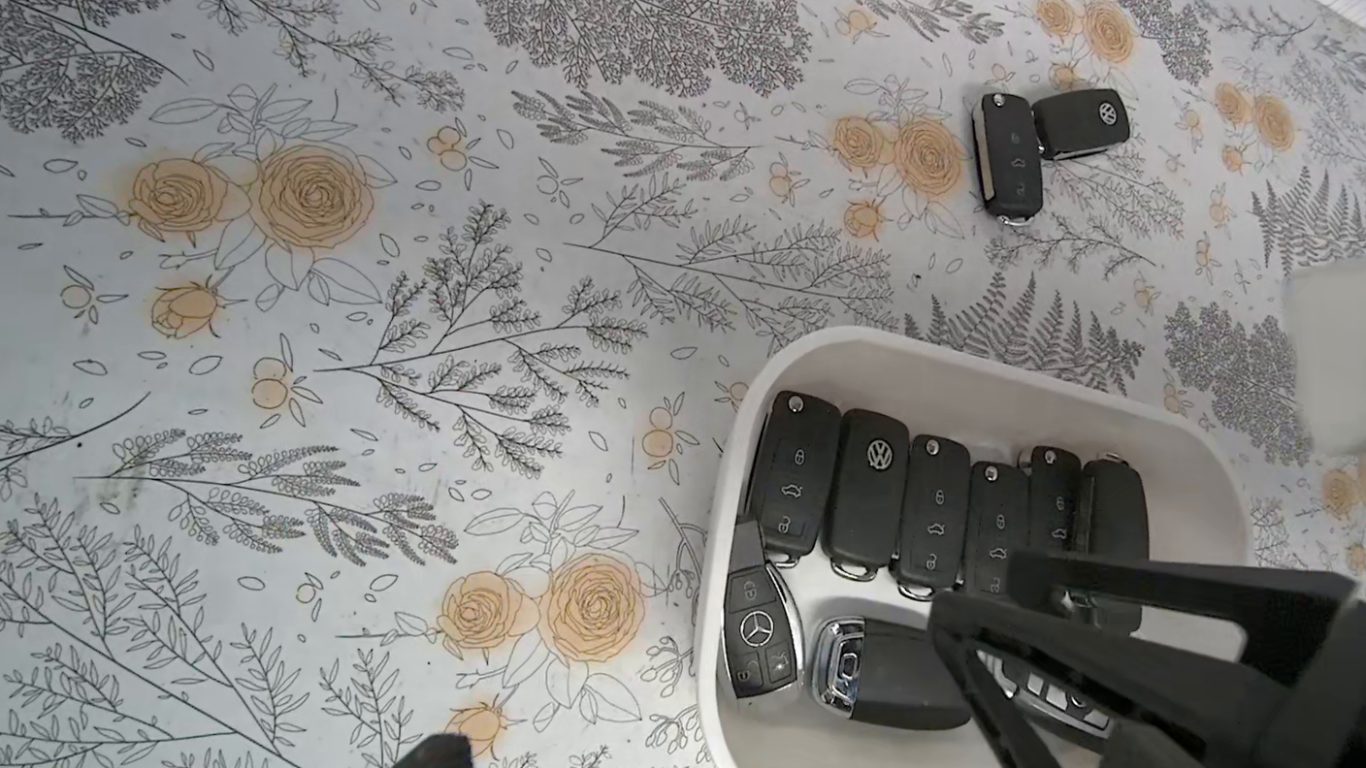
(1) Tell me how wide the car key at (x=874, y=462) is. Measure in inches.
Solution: Approximately 1.3 in.
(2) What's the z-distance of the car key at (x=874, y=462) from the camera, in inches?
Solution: The depth is 11.5 in.
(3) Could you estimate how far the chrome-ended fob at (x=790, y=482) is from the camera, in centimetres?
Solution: Around 27.6 cm.
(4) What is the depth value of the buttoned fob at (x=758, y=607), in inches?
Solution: 10.3 in or so.
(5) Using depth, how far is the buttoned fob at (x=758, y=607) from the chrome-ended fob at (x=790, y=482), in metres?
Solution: About 0.049 m apart.
